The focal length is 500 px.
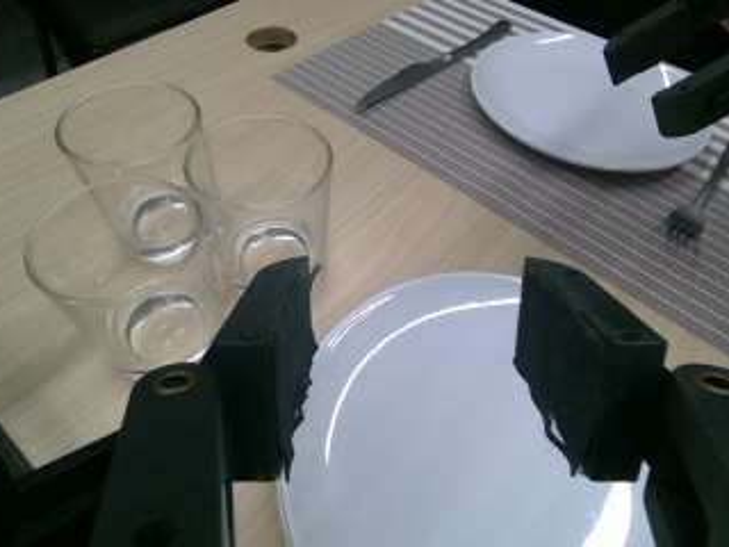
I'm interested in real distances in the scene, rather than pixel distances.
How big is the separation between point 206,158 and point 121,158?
7.1 cm

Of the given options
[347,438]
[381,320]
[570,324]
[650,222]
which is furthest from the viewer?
[650,222]

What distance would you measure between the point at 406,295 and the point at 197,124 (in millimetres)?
147

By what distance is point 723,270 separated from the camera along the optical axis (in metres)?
0.326

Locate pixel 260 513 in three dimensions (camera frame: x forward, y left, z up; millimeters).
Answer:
(228, 48, -111)

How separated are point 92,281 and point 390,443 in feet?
0.571

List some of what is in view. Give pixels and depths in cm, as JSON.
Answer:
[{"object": "knife", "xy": [429, 69], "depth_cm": 45.6}, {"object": "smaller white plate", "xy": [563, 92], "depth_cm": 43.6}, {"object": "fork", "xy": [709, 190], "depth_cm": 37.1}, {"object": "large white plate", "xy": [440, 454], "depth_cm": 24.3}]

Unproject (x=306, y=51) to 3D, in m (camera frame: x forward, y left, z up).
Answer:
(0.474, 0.055, 0.213)

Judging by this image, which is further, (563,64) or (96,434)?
(563,64)

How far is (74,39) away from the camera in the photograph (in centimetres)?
90.7

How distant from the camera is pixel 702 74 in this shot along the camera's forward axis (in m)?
0.198

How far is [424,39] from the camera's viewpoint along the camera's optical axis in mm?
497

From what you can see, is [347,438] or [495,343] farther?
[495,343]

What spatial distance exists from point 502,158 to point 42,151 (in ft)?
1.152

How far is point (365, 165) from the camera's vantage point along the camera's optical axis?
37.7 centimetres

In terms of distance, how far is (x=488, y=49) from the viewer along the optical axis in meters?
0.454

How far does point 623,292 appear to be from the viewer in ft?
1.023

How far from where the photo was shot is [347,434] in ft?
0.793
